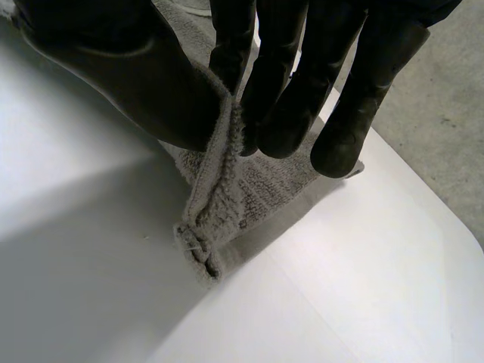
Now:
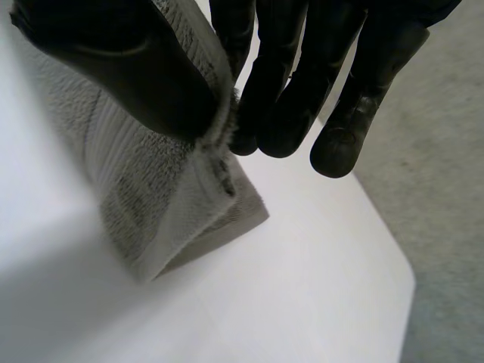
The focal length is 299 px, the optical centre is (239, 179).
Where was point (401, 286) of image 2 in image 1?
[474, 254]
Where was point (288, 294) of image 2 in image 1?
[392, 280]
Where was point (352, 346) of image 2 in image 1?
[470, 333]
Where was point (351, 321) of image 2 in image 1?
[456, 301]
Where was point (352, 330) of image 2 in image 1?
[462, 313]
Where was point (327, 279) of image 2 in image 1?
[417, 256]
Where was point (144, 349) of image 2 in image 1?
out of view
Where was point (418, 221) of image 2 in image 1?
[471, 180]
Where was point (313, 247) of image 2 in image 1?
[390, 222]
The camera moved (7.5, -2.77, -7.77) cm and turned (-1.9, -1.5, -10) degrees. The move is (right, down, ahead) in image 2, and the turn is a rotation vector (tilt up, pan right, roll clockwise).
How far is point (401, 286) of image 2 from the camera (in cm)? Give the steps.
Same point in image 1: (474, 254)
Lens distortion: small
Without the rotation = (474, 254) rotated by (1.9, 1.5, 10) degrees = (468, 286)
Parallax in x = 468 - 401 = 67 px
Pixels from centre = 468 - 239 = 229 px
Depth = (focal length × move right - pixels from centre × move ahead) / parallax = (299 × 7.5 - 229 × (-7.77)) / 67 = (2242.5 - (-1779.33)) / 67 = 4021.83 / 67 = 60.0 cm
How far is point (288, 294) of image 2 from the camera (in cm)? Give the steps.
Same point in image 1: (392, 280)
Lens distortion: small
Without the rotation = (392, 280) rotated by (1.9, 1.5, 10) degrees = (381, 296)
Parallax in x = 381 - 288 = 93 px
Pixels from centre = 381 - 239 = 142 px
Depth = (focal length × move right - pixels from centre × move ahead) / parallax = (299 × 7.5 - 142 × (-7.77)) / 93 = (2242.5 - (-1103.34)) / 93 = 3345.84 / 93 = 36.0 cm
